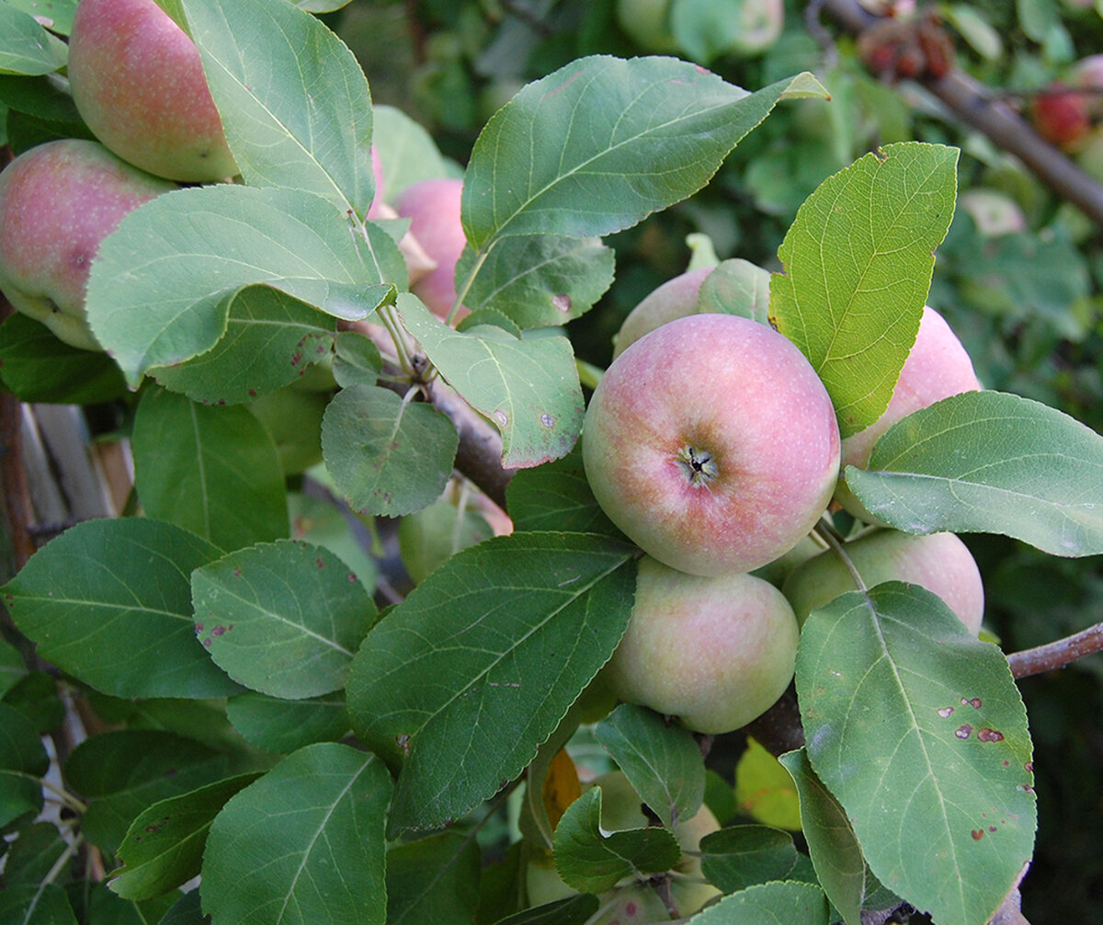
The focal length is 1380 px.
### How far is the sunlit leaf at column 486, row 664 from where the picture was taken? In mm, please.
approximately 350 mm

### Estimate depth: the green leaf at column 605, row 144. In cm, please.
approximately 36.9 cm

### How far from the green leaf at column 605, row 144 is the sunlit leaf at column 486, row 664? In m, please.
approximately 0.141 m

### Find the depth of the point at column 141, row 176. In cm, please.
approximately 40.3 cm

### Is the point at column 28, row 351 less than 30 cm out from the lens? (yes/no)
no

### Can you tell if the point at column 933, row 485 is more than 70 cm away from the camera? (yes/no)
no

